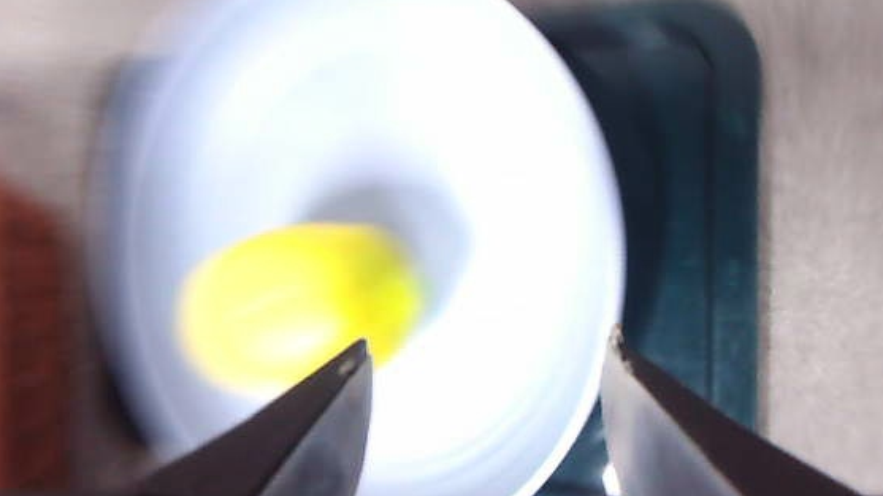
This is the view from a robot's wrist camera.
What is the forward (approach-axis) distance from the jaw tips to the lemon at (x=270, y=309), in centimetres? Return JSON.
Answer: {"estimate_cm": 7.4}
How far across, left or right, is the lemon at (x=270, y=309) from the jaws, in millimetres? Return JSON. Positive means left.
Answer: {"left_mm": 62}
